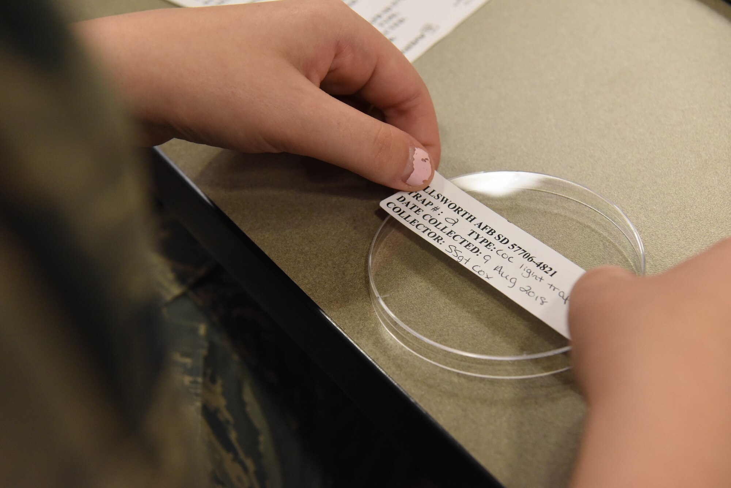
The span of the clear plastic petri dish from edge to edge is 9.2 centimeters.
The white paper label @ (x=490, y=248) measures 2.2 centimeters across.
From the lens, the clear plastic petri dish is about 21.9 centimeters away.
